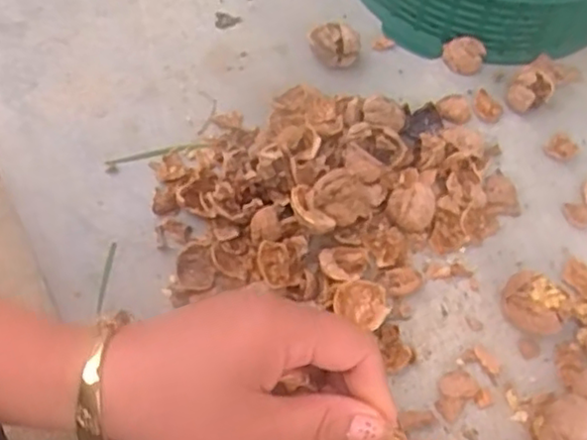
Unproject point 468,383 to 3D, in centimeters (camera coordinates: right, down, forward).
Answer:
(10.1, 9.4, 39.0)

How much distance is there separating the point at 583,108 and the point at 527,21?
0.078 meters

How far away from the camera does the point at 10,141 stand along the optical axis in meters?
0.466

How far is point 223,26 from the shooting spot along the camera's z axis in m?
0.525

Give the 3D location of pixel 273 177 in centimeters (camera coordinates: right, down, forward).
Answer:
(-1.3, -2.7, 43.4)

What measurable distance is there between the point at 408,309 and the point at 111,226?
19.5cm

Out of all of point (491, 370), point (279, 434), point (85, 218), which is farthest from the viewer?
point (85, 218)

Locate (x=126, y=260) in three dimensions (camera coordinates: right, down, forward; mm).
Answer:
(-105, 25, 430)

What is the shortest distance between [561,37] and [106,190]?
35.1 centimetres

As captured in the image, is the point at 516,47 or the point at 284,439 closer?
the point at 284,439

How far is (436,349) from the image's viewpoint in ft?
1.338

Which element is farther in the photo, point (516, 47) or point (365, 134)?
point (516, 47)

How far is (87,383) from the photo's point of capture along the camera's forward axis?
25.7cm

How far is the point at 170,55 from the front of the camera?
0.508 meters

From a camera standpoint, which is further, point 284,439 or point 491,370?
point 491,370

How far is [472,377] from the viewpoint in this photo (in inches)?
15.56

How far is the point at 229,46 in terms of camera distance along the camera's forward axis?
0.516 meters

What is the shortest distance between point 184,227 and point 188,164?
4.8 centimetres

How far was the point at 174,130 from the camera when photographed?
0.475 meters

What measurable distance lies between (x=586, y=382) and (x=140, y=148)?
0.314 m

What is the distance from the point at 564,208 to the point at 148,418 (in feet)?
1.059

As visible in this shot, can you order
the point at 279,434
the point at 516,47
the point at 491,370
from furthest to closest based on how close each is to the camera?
the point at 516,47, the point at 491,370, the point at 279,434

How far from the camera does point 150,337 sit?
0.265 meters
